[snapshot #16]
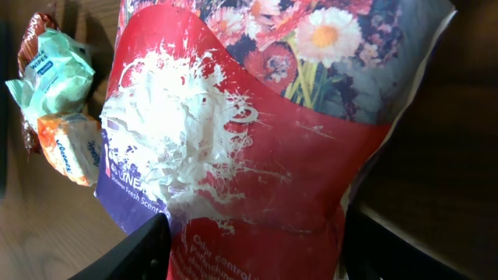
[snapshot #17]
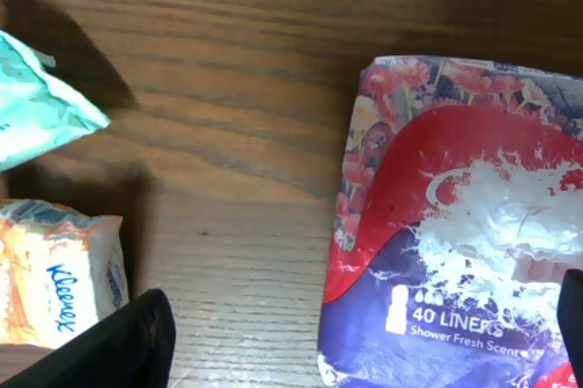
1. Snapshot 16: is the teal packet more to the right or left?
Left.
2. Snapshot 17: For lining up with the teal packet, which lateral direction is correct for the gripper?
Left.
